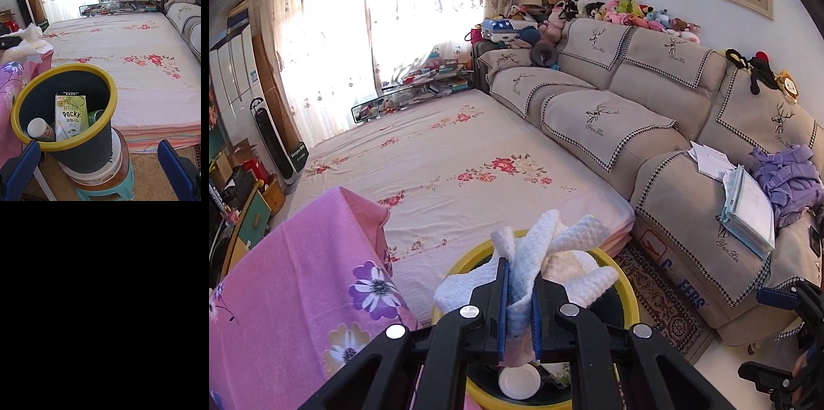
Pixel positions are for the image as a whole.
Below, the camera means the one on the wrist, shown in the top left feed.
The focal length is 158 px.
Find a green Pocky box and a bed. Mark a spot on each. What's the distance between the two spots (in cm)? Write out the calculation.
Green Pocky box: at (72, 117), depth ≈ 36.2 cm
Bed: at (138, 60), depth ≈ 116.4 cm
Offset in the image plane ≈ 50.7 cm
Depth offset = 116.4 - 36.2 = 80.2 cm
Distance = √(offset in the image plane² + depth offset²) = √(50.7² + 80.2²) = 94.9 cm
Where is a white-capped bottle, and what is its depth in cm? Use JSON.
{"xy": [38, 128], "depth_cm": 30.8}
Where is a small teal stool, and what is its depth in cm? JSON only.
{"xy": [108, 194], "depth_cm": 50.5}
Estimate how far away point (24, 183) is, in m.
0.078
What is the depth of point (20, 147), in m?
0.307
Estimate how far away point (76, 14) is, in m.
2.525
